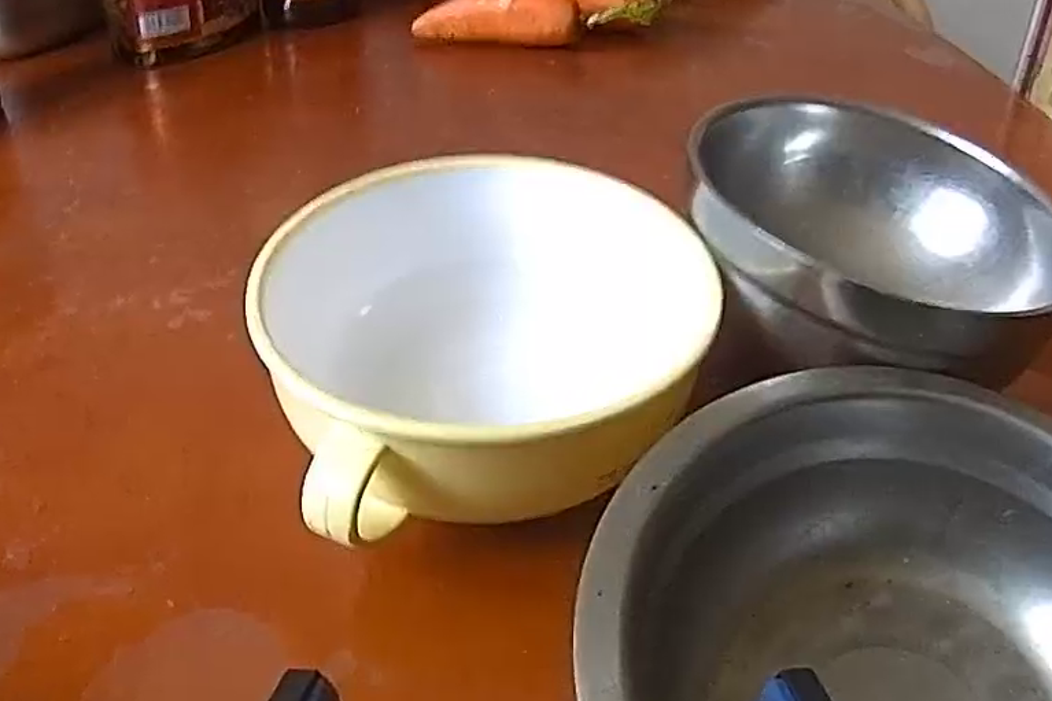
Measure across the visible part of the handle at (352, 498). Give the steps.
Real span: about 2.2 cm
Opposite edges: (332, 540), (381, 442)
Span in pixels = sqrt((381 - 332)^2 + (540 - 442)^2) = 110 px
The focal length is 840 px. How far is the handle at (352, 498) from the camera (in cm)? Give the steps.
Depth = focal length * real span / span in pixels = 840 * 2.2 / 110 = 16.8 cm
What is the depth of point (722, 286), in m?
0.198
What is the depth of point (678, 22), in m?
0.466
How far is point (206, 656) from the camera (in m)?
0.176
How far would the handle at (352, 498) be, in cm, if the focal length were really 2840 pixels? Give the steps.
Depth = focal length * real span / span in pixels = 2840 * 2.2 / 110 = 56.8 cm
